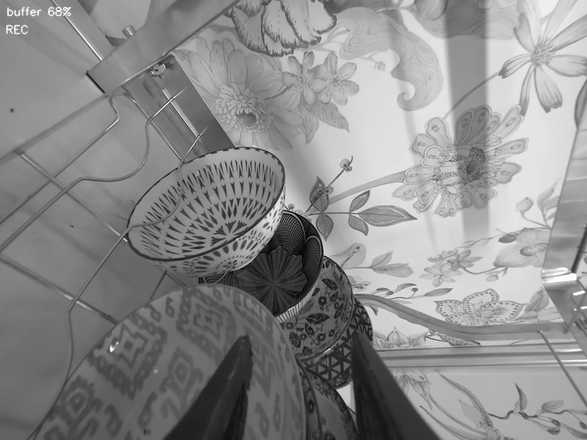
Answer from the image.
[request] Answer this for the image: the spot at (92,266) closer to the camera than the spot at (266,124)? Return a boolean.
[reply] true
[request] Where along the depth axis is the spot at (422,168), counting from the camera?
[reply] 311 millimeters
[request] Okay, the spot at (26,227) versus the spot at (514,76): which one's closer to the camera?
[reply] the spot at (26,227)
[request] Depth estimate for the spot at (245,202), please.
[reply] 224 millimeters
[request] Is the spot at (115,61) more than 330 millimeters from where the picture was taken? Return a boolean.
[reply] false
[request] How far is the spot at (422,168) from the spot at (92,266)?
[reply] 350 millimeters
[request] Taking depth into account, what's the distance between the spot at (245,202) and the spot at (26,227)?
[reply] 140 millimeters
